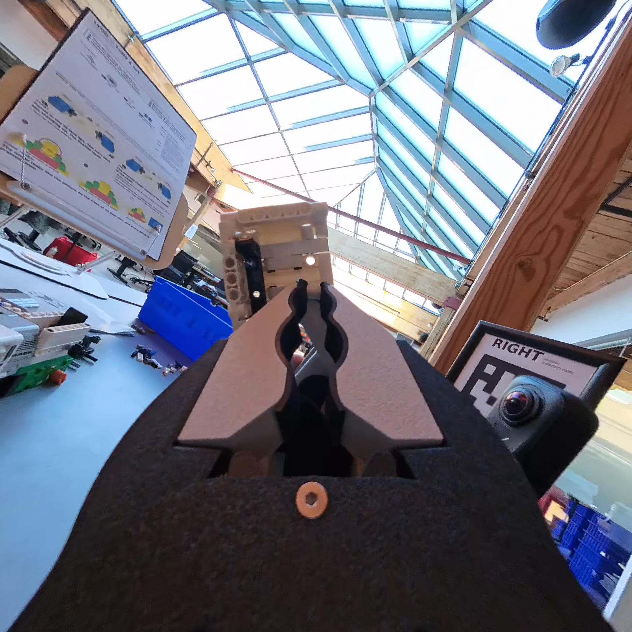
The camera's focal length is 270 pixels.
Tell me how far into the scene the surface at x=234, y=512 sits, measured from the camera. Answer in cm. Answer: 4.8cm
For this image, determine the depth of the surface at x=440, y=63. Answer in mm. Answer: 3722mm
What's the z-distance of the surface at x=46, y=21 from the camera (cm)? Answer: 453.2cm
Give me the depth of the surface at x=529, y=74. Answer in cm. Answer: 287.0cm
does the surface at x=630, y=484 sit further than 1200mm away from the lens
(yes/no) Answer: Yes
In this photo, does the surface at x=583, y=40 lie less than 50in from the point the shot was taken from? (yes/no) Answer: No
